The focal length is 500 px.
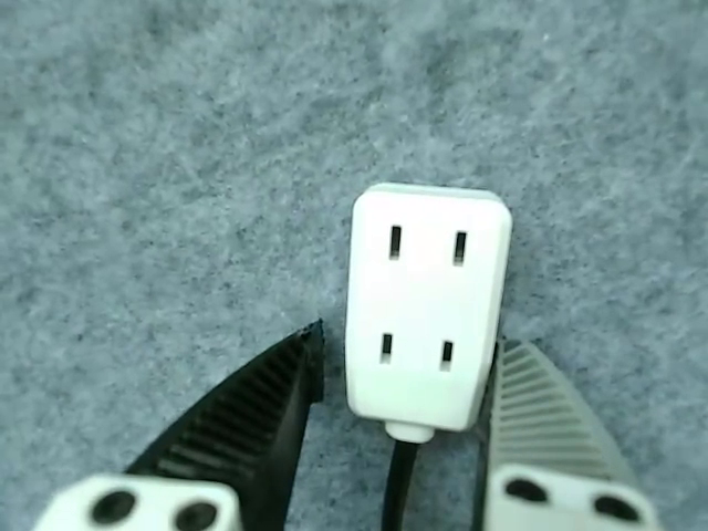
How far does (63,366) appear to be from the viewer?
130 mm

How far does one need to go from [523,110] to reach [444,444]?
8.3 centimetres

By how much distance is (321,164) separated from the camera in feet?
0.357

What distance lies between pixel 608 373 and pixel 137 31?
0.426 ft

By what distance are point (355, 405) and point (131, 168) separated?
0.239 feet

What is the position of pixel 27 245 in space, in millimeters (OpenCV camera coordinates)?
(-79, -5, 120)

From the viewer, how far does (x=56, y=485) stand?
14.3 centimetres

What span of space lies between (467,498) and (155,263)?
0.101 meters

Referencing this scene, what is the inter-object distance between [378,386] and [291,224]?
41 millimetres

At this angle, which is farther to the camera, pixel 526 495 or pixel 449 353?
pixel 449 353

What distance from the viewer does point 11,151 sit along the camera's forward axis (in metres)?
0.113

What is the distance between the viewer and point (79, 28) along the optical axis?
0.340 ft

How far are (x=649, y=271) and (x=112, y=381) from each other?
0.437 feet

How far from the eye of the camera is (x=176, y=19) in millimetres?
102

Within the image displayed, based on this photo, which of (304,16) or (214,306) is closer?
(304,16)

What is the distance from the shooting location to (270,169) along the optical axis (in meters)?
0.110

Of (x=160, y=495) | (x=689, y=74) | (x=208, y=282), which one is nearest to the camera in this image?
(x=160, y=495)

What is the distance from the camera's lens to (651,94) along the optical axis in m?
0.100

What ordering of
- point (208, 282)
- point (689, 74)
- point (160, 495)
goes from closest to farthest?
point (160, 495) → point (689, 74) → point (208, 282)

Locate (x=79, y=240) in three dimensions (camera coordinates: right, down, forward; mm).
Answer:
(-65, -6, 119)

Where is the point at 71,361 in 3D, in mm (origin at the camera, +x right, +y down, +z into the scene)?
(-73, 25, 129)

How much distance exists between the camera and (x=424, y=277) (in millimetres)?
101

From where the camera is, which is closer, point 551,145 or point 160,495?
point 160,495
